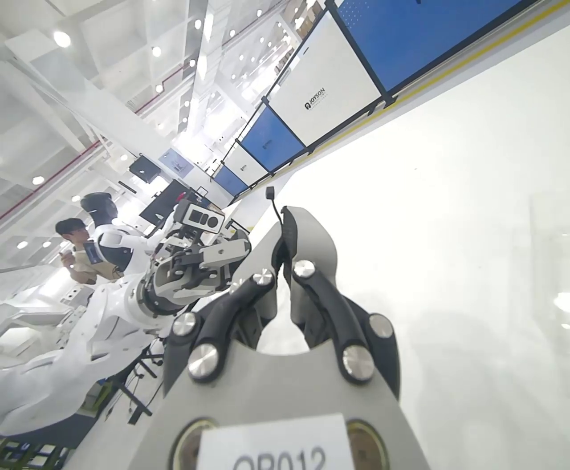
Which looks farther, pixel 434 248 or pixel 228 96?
pixel 228 96

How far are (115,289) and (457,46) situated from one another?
2.219 meters

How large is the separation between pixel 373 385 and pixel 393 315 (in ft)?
0.577

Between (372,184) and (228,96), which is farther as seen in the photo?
(228,96)

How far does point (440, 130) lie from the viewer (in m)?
0.333

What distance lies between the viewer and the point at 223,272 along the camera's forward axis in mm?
226

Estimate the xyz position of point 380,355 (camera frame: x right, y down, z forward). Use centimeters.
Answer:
(2.5, 4.2, 6.2)

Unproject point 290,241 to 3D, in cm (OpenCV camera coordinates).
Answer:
(-0.5, 1.1, 10.8)

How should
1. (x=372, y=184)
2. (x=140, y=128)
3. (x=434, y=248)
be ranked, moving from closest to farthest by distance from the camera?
(x=434, y=248)
(x=372, y=184)
(x=140, y=128)

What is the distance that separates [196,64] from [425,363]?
5.768 m

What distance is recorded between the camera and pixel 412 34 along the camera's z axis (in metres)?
1.456

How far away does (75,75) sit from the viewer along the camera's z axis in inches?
95.48

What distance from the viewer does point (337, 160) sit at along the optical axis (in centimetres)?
56.6

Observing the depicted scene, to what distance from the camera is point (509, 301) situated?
14.7 cm

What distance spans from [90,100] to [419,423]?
13.175 ft

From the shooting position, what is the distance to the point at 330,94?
83.63 inches

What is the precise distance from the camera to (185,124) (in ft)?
15.686

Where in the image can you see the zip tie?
(269, 191)
